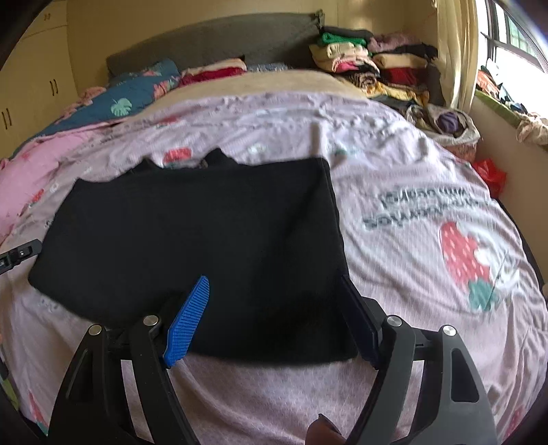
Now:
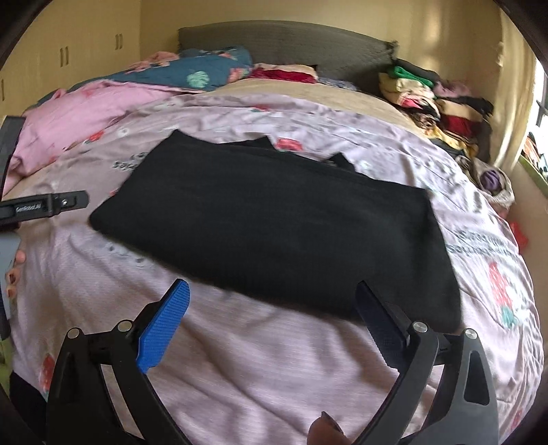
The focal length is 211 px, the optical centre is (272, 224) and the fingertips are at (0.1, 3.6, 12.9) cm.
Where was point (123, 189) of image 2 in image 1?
[43, 250]
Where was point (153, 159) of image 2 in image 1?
[62, 214]
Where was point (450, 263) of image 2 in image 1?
[342, 247]
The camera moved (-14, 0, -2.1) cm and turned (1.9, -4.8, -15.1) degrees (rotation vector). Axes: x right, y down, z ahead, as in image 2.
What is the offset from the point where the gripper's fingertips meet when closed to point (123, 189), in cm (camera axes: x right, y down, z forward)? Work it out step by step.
Same point in image 1: (43, 250)
Lens distortion: too large to triangulate
Depth by eye ≈ 21.1 cm
Right of the camera ≈ -18.4 cm
Down from the camera ≈ -4.4 cm
Offset = (right, down, depth) − fingertips = (-18.4, -4.4, 21.1) − (0.1, 3.6, 12.9) = (-18.5, -8.0, 8.2) cm
Is that point where the fingertips would close? no
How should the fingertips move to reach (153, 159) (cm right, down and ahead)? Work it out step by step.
Same point in image 1: (62, 214)
Lens distortion: too large to triangulate
Depth by eye ≈ 26.1 cm
Right of the camera ≈ -17.2 cm
Down from the camera ≈ -9.5 cm
Offset = (right, down, depth) − fingertips = (-17.2, -9.5, 26.1) − (0.1, 3.6, 12.9) = (-17.3, -13.1, 13.2) cm
Is that point where the fingertips would close? no
